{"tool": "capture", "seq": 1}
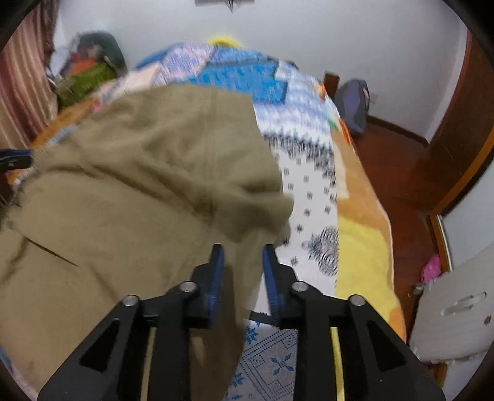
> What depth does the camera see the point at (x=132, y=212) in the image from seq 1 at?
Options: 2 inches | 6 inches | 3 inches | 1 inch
6 inches
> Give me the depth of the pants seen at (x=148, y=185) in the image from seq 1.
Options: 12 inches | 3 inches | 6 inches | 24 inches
6 inches
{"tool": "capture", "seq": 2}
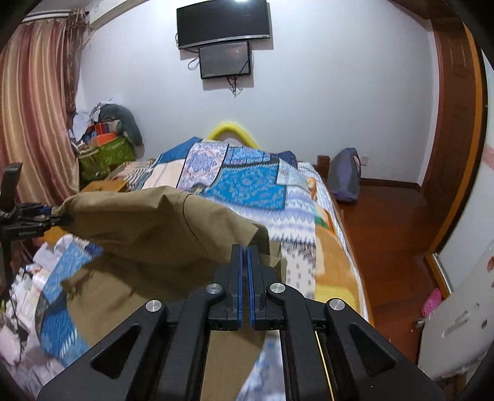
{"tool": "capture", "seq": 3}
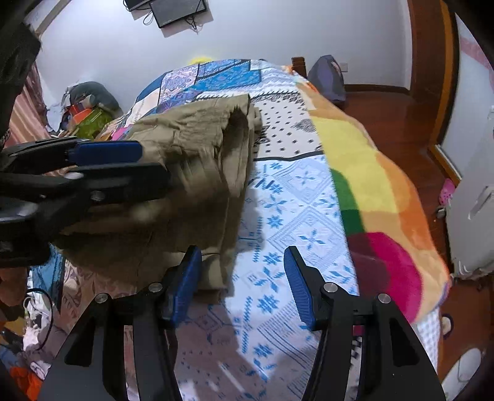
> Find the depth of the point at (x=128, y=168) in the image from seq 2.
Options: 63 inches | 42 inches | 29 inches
42 inches
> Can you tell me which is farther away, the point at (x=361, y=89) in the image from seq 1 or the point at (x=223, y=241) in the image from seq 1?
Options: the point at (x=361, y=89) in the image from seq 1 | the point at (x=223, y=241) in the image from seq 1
the point at (x=361, y=89) in the image from seq 1
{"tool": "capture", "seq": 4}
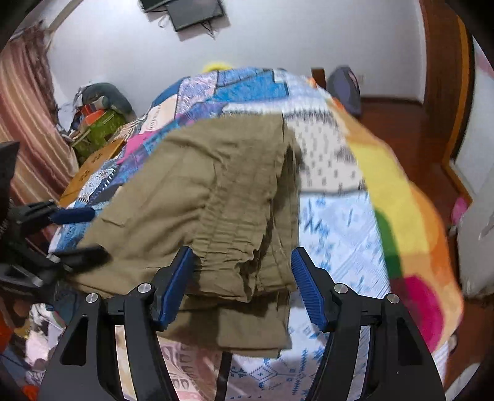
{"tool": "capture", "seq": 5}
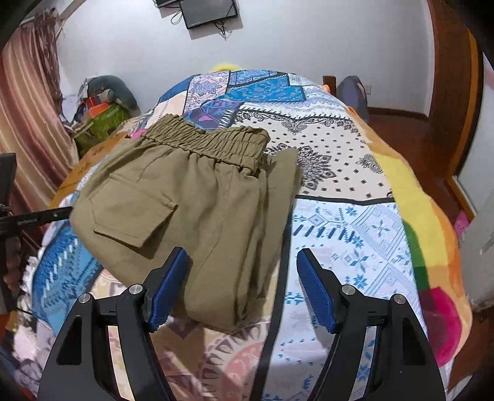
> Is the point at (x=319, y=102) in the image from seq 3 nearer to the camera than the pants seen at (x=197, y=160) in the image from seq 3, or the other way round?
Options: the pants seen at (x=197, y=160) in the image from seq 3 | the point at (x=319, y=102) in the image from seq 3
the pants seen at (x=197, y=160) in the image from seq 3
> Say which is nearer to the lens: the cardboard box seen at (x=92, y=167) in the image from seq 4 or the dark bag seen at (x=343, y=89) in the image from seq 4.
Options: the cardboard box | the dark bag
the cardboard box
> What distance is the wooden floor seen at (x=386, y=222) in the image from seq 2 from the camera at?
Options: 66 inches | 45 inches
45 inches
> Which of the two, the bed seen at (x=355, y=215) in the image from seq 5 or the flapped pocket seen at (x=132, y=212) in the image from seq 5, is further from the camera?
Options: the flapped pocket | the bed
the bed
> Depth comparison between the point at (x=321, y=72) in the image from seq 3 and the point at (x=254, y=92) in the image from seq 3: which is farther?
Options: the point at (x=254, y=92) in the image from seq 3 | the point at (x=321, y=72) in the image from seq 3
the point at (x=321, y=72) in the image from seq 3
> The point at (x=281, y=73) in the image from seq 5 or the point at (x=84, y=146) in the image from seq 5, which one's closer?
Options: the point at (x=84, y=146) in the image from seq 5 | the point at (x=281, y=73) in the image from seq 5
the point at (x=281, y=73) in the image from seq 5
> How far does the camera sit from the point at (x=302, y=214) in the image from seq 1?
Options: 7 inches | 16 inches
7 inches
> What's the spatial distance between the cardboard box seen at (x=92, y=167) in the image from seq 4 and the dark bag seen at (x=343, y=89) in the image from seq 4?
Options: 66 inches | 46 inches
66 inches
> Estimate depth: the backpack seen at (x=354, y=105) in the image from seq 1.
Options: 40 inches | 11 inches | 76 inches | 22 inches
40 inches
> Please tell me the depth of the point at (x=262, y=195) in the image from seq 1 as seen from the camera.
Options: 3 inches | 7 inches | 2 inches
7 inches
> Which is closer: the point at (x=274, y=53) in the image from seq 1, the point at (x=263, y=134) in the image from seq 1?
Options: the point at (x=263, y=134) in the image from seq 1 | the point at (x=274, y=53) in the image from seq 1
the point at (x=263, y=134) in the image from seq 1
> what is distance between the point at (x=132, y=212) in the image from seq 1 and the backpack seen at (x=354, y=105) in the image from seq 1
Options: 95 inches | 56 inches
56 inches
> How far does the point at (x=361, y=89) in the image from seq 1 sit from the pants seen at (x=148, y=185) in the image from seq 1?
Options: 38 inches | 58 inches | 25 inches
58 inches
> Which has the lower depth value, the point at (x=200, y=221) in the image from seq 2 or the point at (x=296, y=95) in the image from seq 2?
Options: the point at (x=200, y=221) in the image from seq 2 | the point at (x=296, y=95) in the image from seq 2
the point at (x=200, y=221) in the image from seq 2
